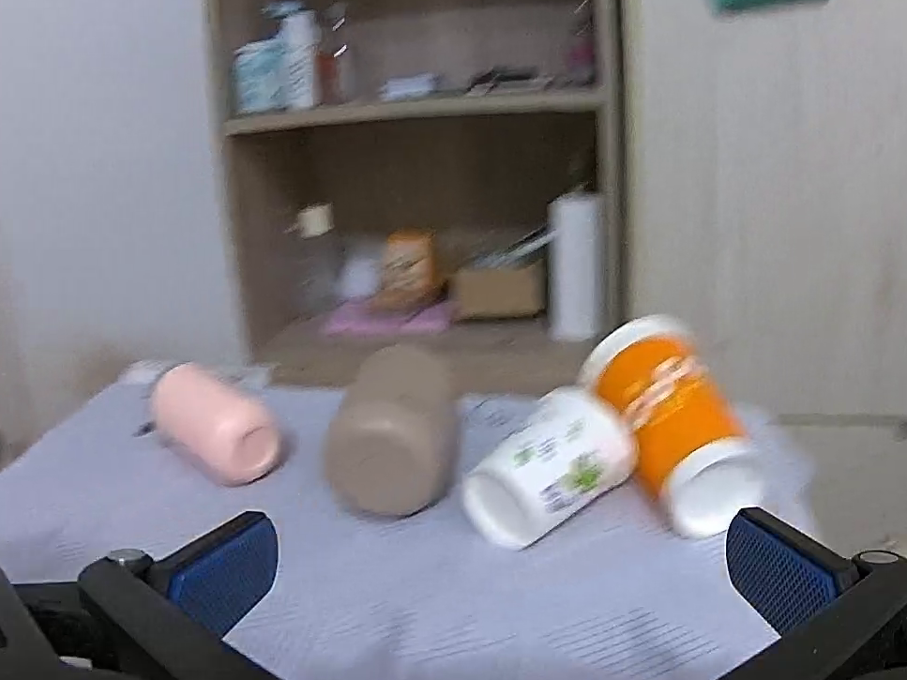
How wide is the white cup from the gripper's point of view? Round it. -> 0.06 m
What's the camera depth reading for the white cup? Round it. -> 0.37 m
How long is it, the white cup? Round it. -> 0.10 m
